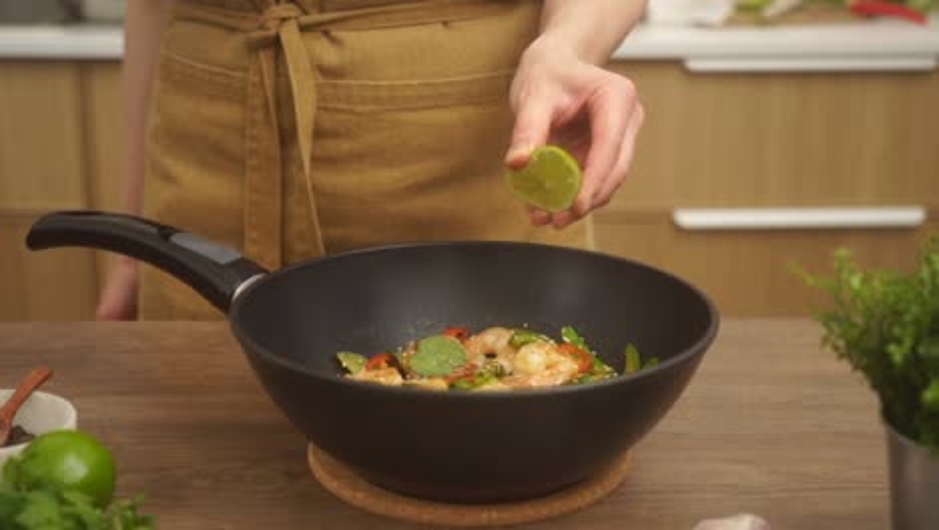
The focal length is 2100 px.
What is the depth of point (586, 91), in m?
1.28
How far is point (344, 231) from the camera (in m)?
1.52
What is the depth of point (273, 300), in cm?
124.3
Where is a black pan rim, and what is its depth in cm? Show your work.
Position in the image: (474, 394)
Edge pixels: (229, 318), (719, 326)
Span in the image = sqrt((719 - 229)^2 + (326 - 318)^2) = 490 px
Actual span ≈ 26.2 cm
Distance = focal length * actual span / span in the image = 2100 * 26.2 / 490 = 112.3 cm
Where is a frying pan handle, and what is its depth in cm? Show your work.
Position in the image: (151, 249)
Edge pixels: (39, 219), (263, 274)
Span in the image = sqrt((263 - 39)^2 + (274 - 219)^2) = 231 px
Actual span ≈ 13.9 cm
Distance = focal length * actual span / span in the image = 2100 * 13.9 / 231 = 126.4 cm
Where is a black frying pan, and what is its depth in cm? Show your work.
Position in the image: (414, 310)
Edge pixels: (29, 243), (679, 394)
Span in the image = sqrt((679 - 29)^2 + (394 - 243)^2) = 667 px
Actual span ≈ 39.5 cm
Distance = focal length * actual span / span in the image = 2100 * 39.5 / 667 = 124.4 cm
